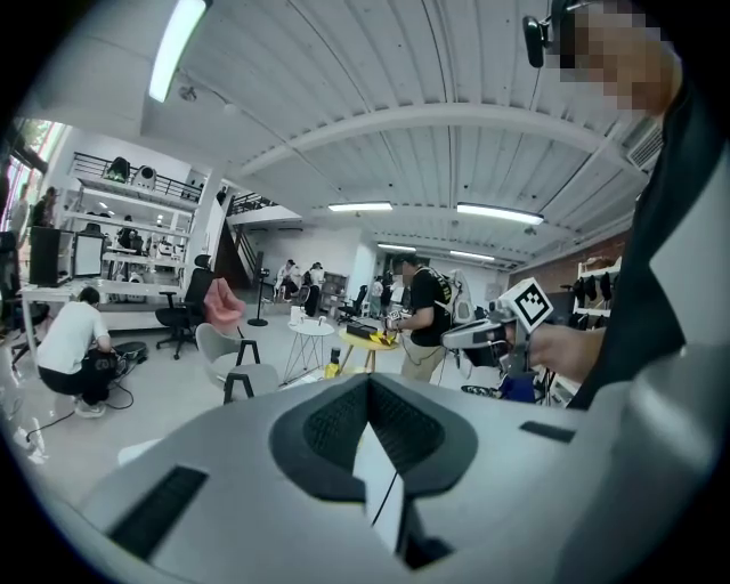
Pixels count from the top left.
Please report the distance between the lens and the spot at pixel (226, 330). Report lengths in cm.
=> 201.0cm
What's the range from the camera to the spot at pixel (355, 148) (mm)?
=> 1870mm
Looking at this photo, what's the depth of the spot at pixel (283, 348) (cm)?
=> 239.1cm
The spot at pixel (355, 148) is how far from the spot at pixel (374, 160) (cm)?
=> 31.7cm
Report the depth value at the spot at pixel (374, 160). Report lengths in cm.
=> 204.9cm
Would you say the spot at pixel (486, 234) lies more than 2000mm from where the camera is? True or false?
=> true
